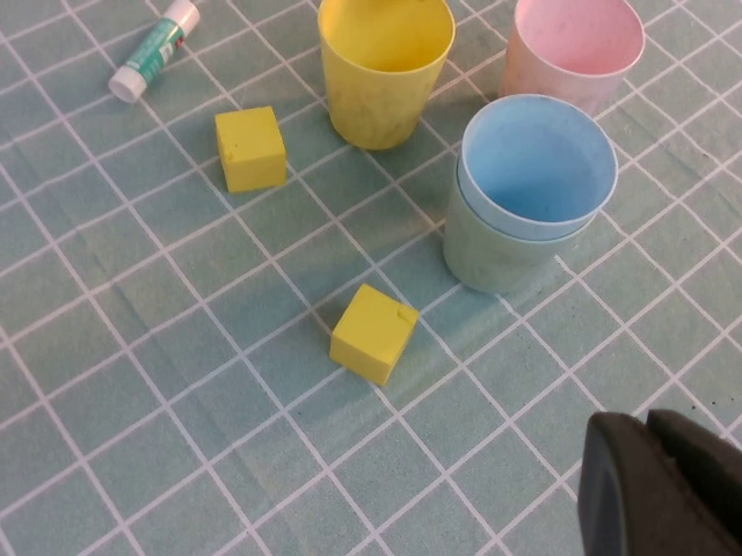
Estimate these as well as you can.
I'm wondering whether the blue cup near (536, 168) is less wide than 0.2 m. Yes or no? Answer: yes
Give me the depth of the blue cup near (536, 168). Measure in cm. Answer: Looks like 39.4 cm.
